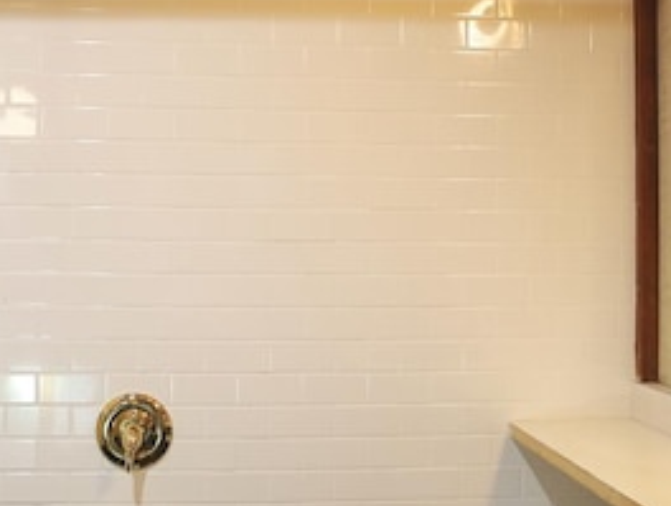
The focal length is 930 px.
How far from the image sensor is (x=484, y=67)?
7.55 ft

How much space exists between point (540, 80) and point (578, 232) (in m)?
0.40

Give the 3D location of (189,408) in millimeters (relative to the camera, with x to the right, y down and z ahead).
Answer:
(-348, 374, 2298)

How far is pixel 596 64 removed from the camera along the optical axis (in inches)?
91.4

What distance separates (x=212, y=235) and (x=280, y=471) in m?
0.60

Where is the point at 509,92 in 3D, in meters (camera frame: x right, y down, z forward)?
(0.44, -0.40, 2.31)

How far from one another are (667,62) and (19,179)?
63.0 inches

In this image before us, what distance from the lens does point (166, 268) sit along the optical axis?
2.29m

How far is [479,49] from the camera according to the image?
2.30 m

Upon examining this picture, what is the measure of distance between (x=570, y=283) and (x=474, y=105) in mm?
514

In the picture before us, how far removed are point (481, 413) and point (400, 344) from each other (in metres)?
0.27

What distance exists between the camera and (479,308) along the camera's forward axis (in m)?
2.32

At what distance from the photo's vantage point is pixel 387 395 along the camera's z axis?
7.58 ft

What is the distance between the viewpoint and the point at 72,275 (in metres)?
2.29

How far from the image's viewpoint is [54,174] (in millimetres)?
2282

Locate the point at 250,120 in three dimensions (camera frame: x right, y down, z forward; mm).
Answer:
(-202, -322, 2282)

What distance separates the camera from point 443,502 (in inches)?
91.3

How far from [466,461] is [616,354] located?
1.54ft
